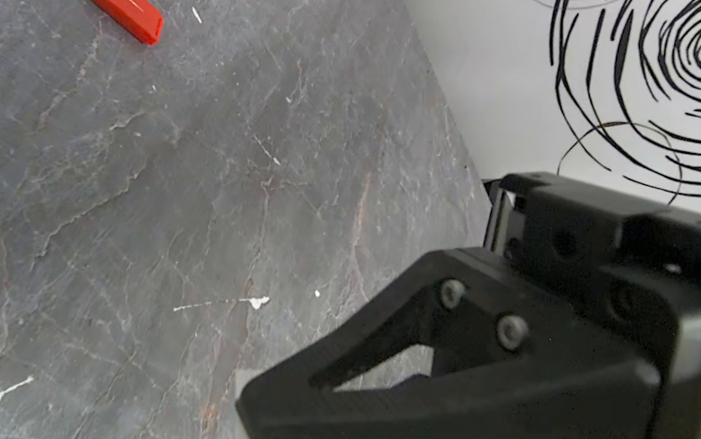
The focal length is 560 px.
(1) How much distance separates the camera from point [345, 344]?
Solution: 14.0 cm
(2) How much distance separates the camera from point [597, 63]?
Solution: 64.4 cm
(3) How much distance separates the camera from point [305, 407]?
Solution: 11.7 cm
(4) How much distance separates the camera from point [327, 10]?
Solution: 44.1 cm
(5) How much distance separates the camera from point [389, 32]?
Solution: 54.1 cm
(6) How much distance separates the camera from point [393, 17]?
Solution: 55.5 cm
